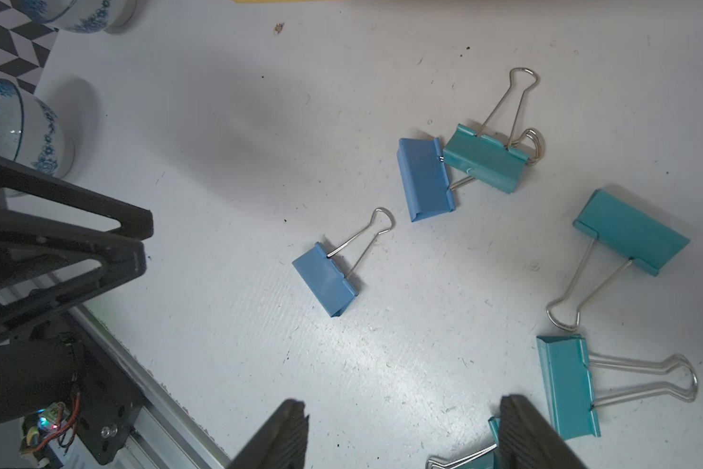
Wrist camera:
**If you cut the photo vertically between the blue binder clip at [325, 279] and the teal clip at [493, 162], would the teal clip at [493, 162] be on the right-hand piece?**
Yes.

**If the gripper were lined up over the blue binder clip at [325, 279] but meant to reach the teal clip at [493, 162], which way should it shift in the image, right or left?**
Right.

